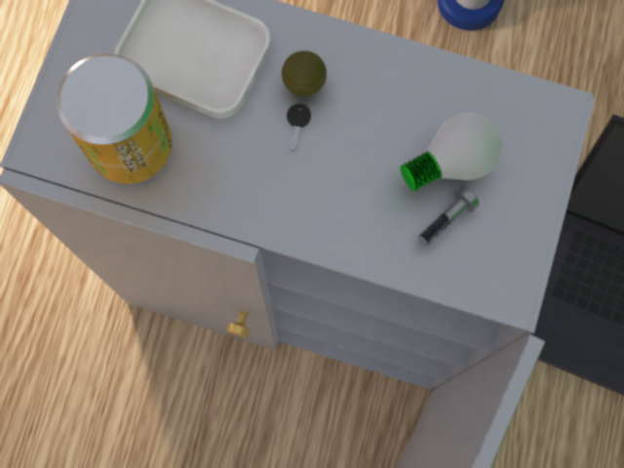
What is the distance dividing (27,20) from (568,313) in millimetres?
971

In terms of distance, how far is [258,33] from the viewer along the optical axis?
836mm

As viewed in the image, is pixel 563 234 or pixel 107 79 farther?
pixel 563 234

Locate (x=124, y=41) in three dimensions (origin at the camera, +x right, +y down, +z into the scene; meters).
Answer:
(-0.166, -0.170, 0.823)

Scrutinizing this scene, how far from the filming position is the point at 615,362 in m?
1.375

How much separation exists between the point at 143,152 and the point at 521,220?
0.323 metres

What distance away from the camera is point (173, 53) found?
0.831 metres

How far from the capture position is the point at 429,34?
4.962ft

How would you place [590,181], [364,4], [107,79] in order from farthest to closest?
[364,4]
[590,181]
[107,79]

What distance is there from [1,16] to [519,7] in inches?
33.22

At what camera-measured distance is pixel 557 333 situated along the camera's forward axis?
4.540 feet

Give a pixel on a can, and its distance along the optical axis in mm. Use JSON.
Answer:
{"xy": [115, 117], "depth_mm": 702}

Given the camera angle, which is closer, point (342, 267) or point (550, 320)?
point (342, 267)

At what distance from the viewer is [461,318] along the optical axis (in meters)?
0.933

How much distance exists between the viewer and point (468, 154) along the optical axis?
75.9 cm

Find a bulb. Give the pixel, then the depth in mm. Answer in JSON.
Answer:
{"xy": [456, 152], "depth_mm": 761}

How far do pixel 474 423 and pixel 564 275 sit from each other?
2.030 ft

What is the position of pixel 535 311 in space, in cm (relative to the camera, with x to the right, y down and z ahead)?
(18.7, 6.5, 78.0)

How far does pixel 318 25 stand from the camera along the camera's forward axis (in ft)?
2.762
